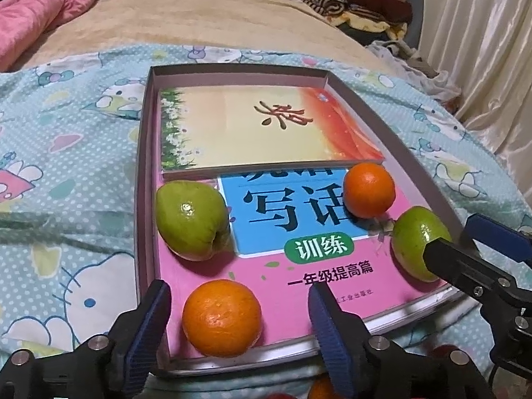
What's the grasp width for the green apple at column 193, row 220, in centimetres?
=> 4.0 centimetres
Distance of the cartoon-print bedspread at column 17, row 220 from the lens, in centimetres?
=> 14.7 centimetres
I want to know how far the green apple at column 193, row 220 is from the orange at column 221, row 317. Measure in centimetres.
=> 5.2 centimetres
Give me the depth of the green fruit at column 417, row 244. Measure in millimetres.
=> 156 millimetres
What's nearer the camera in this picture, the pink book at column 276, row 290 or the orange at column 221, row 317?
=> the orange
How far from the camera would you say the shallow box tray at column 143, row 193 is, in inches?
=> 6.7 inches
